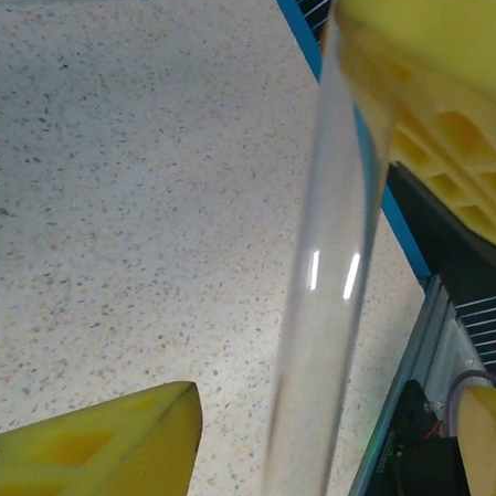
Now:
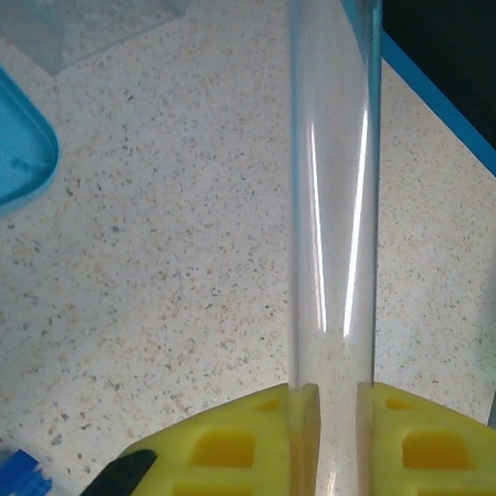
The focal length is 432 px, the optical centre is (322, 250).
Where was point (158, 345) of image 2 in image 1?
[21, 362]
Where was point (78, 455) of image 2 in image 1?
out of view
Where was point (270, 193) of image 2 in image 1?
[193, 214]
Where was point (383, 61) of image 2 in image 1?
hidden
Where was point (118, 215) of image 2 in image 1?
[12, 197]
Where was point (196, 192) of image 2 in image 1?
[113, 193]
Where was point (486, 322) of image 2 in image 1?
[367, 387]
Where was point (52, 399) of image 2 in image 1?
out of view
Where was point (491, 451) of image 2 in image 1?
on the gripper
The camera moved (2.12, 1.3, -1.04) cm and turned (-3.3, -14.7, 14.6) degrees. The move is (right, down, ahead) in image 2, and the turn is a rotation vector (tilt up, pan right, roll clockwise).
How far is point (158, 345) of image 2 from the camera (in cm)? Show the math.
Same point in image 1: (21, 362)
Lens distortion: small
Without the rotation = (21, 362) rotated by (3.3, 14.7, -14.6) degrees = (194, 374)
Parallax in x = 194 - 158 = 36 px
Pixels from centre = 194 - 322 = -128 px
Depth = (focal length · move right - pixels from centre · move ahead) / parallax = (432 · 2.12 - (-128) · (-1.04)) / 36 = (915.84 - 133.12) / 36 = 782.72 / 36 = 21.7 cm
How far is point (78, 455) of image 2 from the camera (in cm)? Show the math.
Same point in image 1: out of view, so can't triangulate
Depth ≈ 18.8 cm
